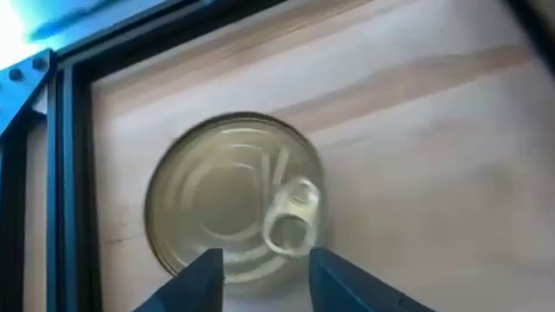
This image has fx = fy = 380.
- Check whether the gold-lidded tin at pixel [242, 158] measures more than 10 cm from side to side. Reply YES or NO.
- NO
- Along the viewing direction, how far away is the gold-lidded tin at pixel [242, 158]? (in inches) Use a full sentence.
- Measured from the camera, the gold-lidded tin at pixel [242, 158] is 6.6 in away.
